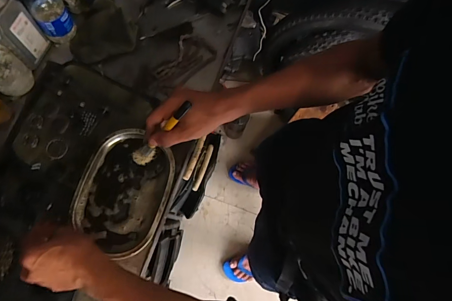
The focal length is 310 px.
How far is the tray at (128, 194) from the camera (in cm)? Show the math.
Edges: (168, 149), (113, 258)
True span ≈ 21.9 cm
Apparent span = √((168 - 113)² + (258 - 149)²) = 122 px
Distance = focal length × true span / apparent span = 310 × 21.9 / 122 = 55.6 cm
